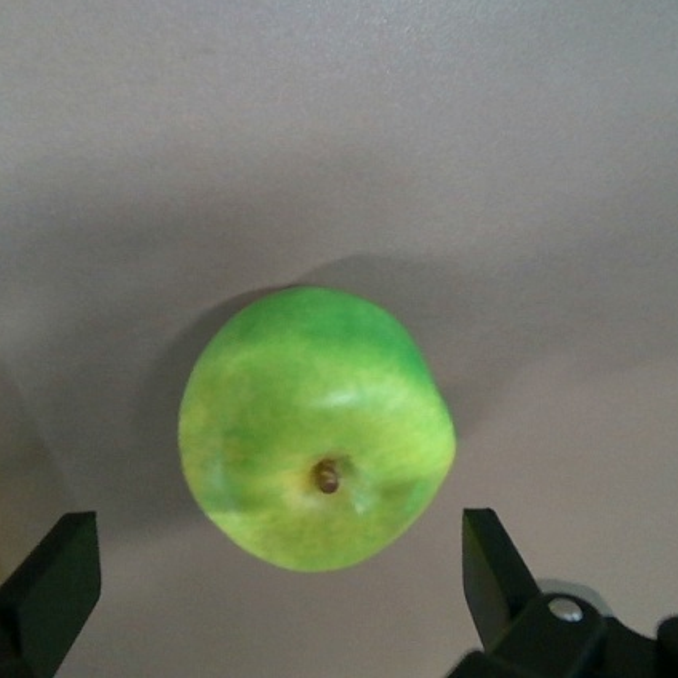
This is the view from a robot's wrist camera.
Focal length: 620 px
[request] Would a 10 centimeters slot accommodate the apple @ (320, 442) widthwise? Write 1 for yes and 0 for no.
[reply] 1
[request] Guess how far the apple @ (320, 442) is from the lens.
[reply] 15.8 centimeters
